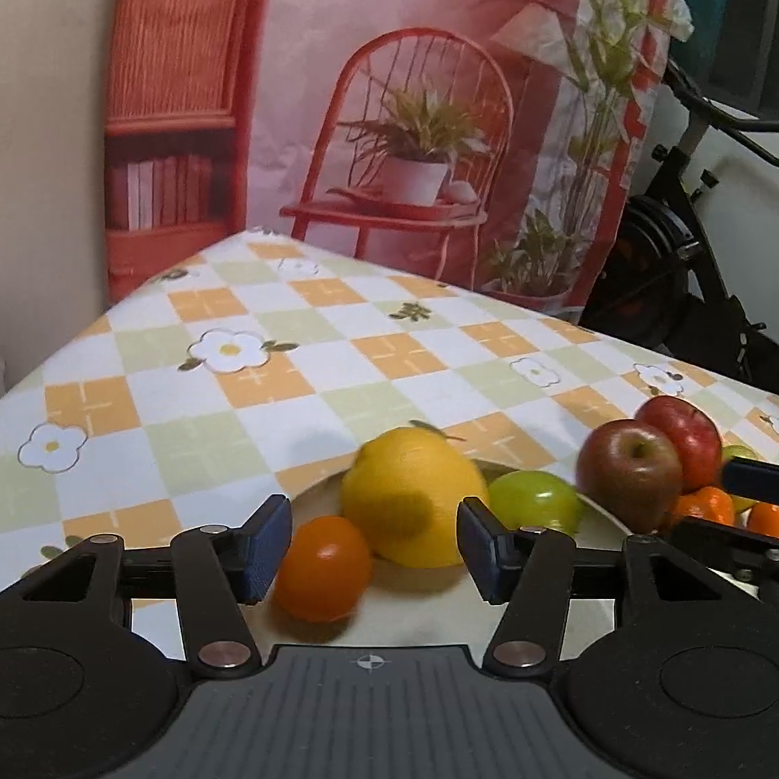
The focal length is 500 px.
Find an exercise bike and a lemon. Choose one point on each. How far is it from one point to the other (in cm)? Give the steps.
Exercise bike: at (643, 303), depth ≈ 136.2 cm
Lemon: at (405, 484), depth ≈ 19.9 cm
Gap across the image ≈ 87.1 cm
Depth gap = 136.2 - 19.9 = 116.3 cm
Distance = √(gap across the image² + depth gap²) = √(87.1² + 116.3²) = 145.3 cm
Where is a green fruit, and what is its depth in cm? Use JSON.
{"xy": [521, 496], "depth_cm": 22.0}
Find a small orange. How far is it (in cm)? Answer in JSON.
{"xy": [327, 566], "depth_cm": 18.3}
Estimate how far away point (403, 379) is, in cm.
36.8
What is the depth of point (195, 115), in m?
0.626
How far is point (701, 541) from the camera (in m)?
0.165
